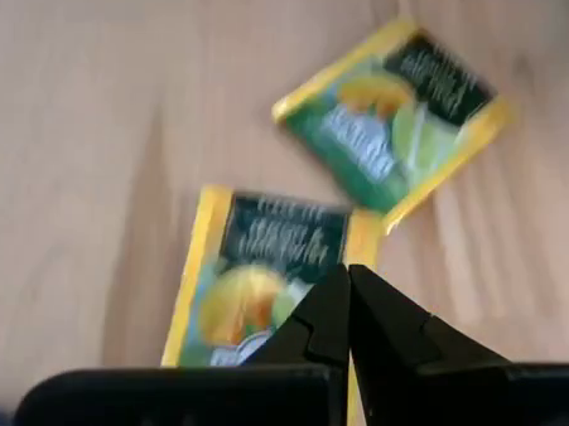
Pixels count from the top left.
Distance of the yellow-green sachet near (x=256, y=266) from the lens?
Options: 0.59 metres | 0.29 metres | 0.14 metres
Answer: 0.14 metres
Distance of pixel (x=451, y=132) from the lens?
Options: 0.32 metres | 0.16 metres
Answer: 0.16 metres
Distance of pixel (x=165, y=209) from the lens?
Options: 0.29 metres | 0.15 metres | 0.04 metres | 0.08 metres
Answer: 0.15 metres
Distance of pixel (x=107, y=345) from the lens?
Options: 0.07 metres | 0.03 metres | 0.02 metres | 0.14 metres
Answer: 0.14 metres
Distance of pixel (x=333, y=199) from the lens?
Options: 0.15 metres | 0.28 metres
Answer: 0.15 metres
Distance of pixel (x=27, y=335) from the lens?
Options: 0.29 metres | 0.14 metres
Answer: 0.14 metres
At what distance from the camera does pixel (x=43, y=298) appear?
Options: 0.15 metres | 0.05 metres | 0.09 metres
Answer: 0.15 metres
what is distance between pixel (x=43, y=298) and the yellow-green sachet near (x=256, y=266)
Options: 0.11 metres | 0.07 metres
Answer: 0.07 metres
